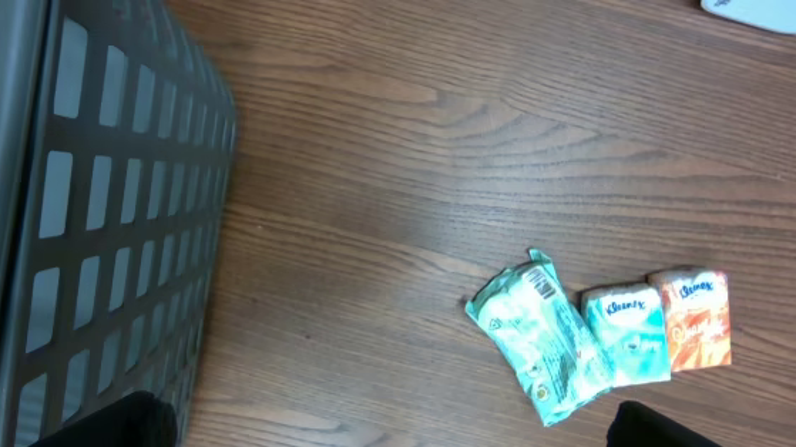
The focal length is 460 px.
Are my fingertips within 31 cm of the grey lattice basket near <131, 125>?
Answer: yes
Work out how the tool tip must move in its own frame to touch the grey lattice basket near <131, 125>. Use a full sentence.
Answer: Move the gripper 9.5 cm left, 4.1 cm up and 10.5 cm forward.
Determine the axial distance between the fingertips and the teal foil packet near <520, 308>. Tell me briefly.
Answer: About 23.3 cm along the axis.
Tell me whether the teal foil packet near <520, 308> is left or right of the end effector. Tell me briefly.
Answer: Right, that's it.
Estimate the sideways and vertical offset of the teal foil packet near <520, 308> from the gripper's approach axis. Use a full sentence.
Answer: It's 10.2 cm right and 12.0 cm down in the gripper's frame.
